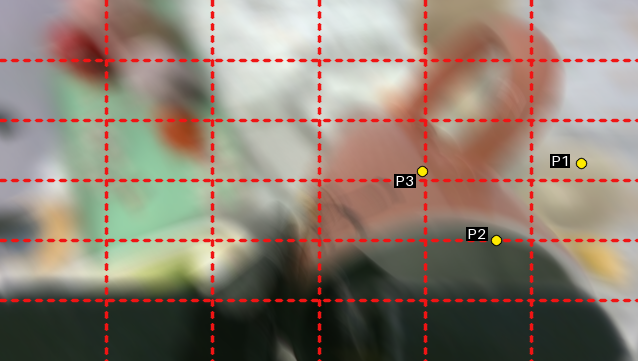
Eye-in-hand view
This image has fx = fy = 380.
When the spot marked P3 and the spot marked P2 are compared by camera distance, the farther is the spot marked P2.
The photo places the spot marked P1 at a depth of 16.1 in.
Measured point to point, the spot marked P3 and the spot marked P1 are 15.7 in apart.
